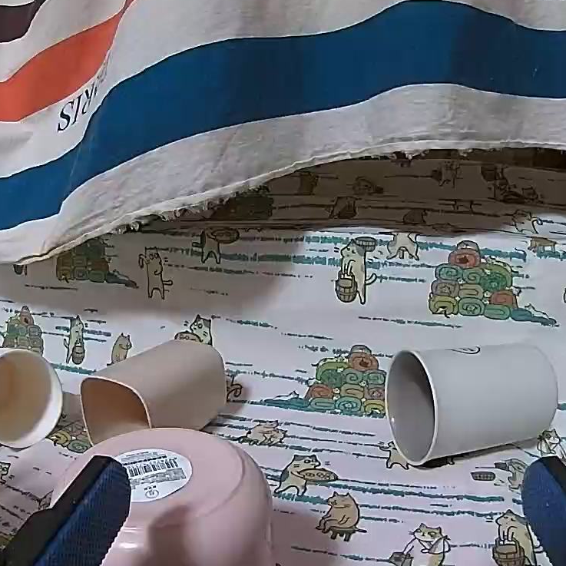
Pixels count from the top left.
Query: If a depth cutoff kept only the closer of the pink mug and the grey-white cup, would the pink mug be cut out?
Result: no
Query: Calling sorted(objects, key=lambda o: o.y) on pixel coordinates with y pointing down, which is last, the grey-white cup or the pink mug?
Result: the pink mug
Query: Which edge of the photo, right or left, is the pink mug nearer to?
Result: left
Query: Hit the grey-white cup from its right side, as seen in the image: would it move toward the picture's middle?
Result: yes
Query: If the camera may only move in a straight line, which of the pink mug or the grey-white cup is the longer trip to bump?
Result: the grey-white cup
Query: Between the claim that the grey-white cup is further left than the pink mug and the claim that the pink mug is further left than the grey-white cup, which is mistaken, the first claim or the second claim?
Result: the first claim
